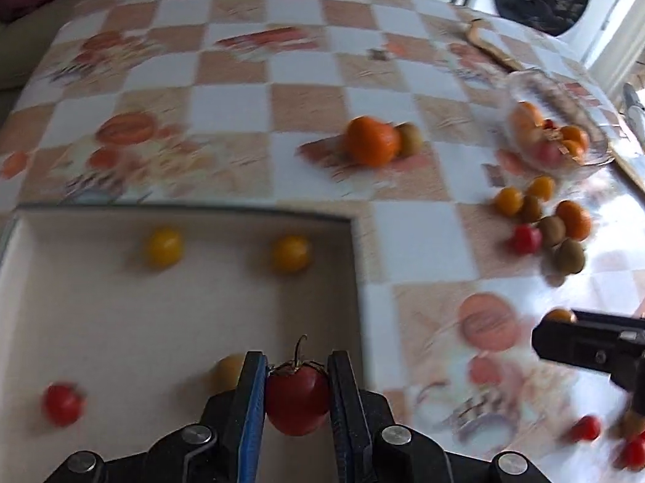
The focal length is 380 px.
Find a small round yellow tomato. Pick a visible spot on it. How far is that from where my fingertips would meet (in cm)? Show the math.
Where the fingertips would meet: pixel (297, 363), depth ~ 13.1 cm
Small round yellow tomato: pixel (166, 248), depth ~ 20.3 cm
Forward = object depth - fingertip depth = 20.3 - 13.1 = 7.2 cm
Right of the fingertips ~ -7.3 cm
Down from the fingertips ~ -4.4 cm
Distance = sqrt(forward**2 + right**2 + down**2) = sqrt(7.2**2 + (-7.3)**2 + (-4.4)**2) = 11.2 cm
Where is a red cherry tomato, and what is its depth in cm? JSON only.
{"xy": [63, 403], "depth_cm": 15.3}
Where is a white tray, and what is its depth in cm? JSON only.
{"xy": [73, 304], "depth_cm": 19.7}
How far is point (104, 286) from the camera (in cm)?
20.5
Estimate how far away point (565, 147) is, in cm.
27.7
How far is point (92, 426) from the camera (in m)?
0.167
